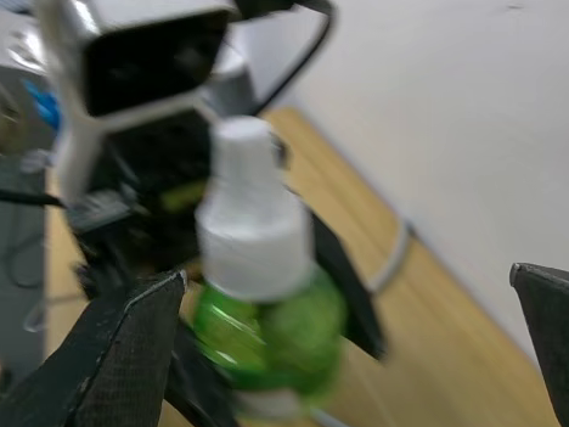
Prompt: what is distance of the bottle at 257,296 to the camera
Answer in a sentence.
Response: The estimated depth of the bottle at 257,296 from the camera is 13.2 centimeters.

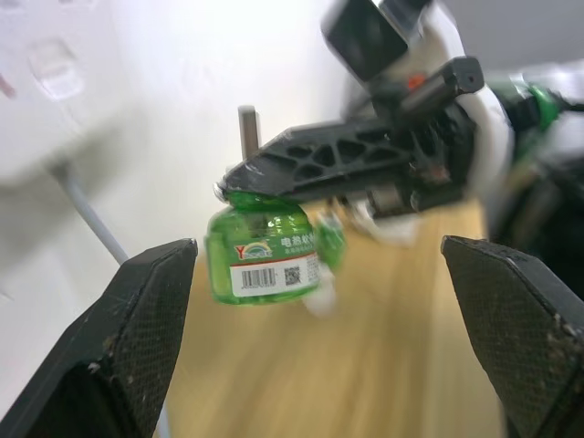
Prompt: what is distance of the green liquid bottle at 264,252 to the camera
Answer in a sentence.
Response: The estimated depth of the green liquid bottle at 264,252 from the camera is 12.0 centimeters.

